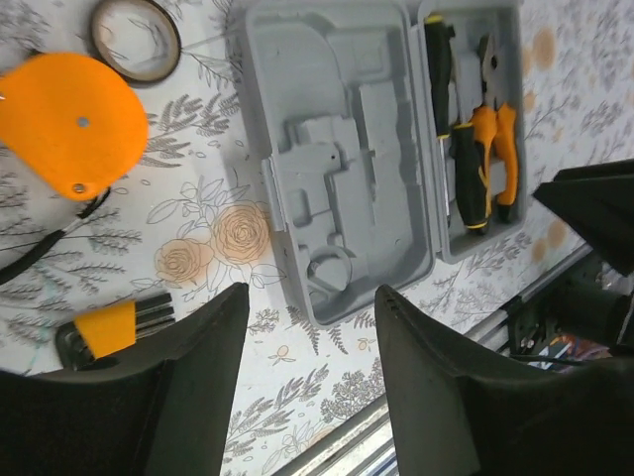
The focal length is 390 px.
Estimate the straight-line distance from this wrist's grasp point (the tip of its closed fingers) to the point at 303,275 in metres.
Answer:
0.094

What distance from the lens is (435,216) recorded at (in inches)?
11.96

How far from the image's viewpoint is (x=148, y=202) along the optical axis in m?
0.212

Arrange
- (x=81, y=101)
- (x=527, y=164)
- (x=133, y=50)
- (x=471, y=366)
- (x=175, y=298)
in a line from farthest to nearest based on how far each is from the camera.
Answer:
(x=527, y=164) > (x=175, y=298) > (x=133, y=50) > (x=81, y=101) > (x=471, y=366)

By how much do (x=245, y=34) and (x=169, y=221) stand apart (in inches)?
4.37

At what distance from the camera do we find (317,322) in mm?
257

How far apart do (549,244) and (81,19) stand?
18.79 inches

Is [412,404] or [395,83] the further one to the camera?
[395,83]

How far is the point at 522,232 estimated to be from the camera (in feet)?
1.349

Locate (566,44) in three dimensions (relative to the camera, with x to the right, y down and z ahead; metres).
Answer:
(0.260, -0.209, 0.400)

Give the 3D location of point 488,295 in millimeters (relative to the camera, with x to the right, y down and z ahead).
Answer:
(176, 54, 397)

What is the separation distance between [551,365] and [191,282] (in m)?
0.460

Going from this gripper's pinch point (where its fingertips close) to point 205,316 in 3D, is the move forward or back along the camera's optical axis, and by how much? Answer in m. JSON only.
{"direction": "back", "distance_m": 0.043}

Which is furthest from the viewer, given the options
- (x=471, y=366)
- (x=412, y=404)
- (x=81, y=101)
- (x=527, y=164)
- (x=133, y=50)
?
(x=527, y=164)

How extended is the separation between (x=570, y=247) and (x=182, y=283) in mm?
463

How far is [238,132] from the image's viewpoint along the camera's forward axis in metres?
0.232

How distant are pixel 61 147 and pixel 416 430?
0.182 meters

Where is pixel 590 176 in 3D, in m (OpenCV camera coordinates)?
(0.198, -0.049, 0.278)

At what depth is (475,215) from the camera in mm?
315

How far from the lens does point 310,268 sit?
0.864 feet

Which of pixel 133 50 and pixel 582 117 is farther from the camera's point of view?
pixel 582 117

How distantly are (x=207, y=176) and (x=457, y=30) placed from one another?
22.9 centimetres

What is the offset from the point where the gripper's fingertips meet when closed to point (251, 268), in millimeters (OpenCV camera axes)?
(-40, -2, 102)

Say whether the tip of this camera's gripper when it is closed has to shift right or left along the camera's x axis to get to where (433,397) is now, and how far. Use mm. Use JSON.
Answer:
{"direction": "right", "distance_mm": 26}

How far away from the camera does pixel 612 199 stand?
0.788 ft

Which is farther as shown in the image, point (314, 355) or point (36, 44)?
point (314, 355)

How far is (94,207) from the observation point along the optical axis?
192 millimetres
